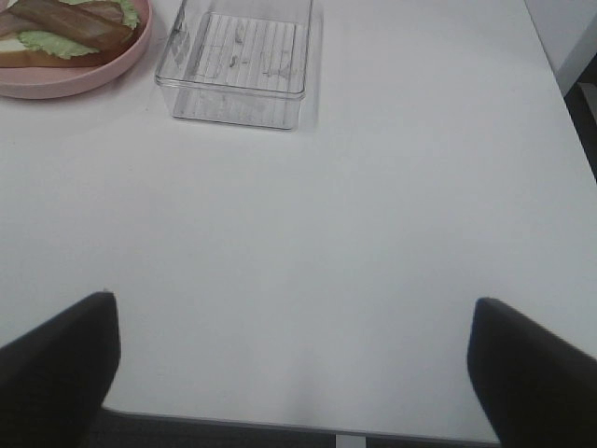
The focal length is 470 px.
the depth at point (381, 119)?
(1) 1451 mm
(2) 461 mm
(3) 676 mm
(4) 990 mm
(2) 461 mm
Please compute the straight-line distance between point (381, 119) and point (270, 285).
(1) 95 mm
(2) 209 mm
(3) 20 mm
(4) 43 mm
(2) 209 mm
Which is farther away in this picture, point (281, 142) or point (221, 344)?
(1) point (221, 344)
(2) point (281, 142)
(2) point (281, 142)
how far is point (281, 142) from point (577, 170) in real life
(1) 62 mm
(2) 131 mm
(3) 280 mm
(3) 280 mm
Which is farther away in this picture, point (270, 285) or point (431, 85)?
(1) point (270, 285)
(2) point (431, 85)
(2) point (431, 85)
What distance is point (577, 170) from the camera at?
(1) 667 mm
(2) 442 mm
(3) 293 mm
(2) 442 mm
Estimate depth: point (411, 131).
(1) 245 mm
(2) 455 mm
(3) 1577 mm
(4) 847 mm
(2) 455 mm
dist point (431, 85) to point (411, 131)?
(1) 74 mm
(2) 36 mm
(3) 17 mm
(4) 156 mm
(1) 74 mm
